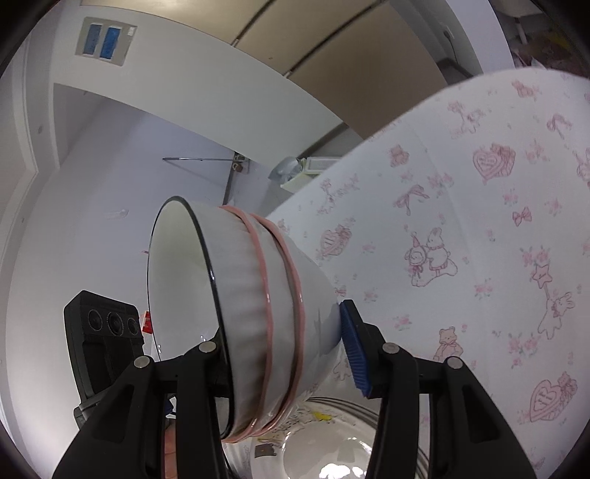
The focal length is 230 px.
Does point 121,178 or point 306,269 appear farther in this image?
point 121,178

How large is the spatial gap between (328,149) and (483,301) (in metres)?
1.58

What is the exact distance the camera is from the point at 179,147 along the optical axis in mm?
2611

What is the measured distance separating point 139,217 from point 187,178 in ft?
2.78

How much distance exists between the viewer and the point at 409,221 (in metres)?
0.19

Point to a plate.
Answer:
(332, 453)

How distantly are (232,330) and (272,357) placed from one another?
0.062 feet

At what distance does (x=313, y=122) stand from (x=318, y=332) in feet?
5.31

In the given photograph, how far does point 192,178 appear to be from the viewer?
267.2 centimetres

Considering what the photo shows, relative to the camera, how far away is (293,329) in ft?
0.27

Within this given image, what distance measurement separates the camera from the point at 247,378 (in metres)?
0.07

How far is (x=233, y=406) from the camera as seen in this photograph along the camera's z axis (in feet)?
0.20

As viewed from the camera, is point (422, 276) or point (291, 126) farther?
point (291, 126)

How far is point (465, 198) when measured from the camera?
0.15 meters

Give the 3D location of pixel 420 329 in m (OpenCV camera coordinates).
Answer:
(0.101, 0.066, 0.152)

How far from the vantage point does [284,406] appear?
0.08 m

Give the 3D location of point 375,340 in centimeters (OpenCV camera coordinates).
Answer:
(3.3, 3.8, 8.3)

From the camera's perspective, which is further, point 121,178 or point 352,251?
point 121,178
